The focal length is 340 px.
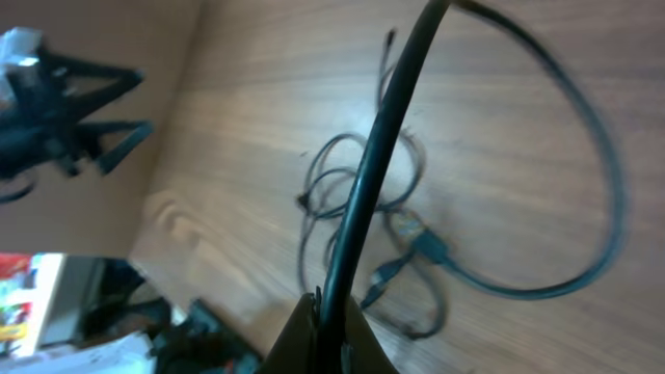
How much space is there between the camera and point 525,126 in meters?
0.388

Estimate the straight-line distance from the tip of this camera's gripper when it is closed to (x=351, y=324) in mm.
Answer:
24

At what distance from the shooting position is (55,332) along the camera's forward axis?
6.857ft

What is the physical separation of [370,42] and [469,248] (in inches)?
14.26

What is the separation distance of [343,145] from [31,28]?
2.414ft

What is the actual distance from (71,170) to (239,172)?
37.0 centimetres

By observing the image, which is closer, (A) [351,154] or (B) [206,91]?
(A) [351,154]

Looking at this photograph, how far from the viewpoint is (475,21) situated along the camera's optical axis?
0.448 meters

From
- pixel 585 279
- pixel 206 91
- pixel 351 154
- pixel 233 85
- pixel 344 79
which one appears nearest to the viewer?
pixel 585 279

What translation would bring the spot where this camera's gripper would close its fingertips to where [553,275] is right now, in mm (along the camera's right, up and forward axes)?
(232, -58, 251)

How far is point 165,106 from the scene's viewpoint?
0.964m

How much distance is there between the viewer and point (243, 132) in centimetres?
72.9

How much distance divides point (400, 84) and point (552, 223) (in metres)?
0.348

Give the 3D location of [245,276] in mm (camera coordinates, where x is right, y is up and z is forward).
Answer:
(-159, -173, 643)

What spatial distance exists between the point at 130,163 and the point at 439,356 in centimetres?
90.1

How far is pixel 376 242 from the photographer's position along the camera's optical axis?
1.577 feet

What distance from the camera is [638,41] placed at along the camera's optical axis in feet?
1.106

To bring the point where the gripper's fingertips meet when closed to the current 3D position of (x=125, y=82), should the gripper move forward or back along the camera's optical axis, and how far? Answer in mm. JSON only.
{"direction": "forward", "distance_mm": 215}

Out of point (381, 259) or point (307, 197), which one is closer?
point (381, 259)

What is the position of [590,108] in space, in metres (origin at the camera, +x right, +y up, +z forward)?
(0.275, 0.082, 0.351)

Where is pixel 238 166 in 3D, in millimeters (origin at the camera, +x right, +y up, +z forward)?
(-194, 41, 720)

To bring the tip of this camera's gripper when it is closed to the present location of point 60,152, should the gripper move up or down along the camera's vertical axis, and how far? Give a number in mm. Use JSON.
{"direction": "up", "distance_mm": 66}

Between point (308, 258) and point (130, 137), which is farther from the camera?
point (308, 258)

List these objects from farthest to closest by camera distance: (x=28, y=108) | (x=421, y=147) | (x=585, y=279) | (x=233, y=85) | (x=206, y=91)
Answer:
(x=206, y=91) > (x=233, y=85) > (x=421, y=147) > (x=585, y=279) > (x=28, y=108)

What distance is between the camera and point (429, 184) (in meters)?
0.447

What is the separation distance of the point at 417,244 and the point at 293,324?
39.1 centimetres

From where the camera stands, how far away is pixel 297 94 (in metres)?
0.645
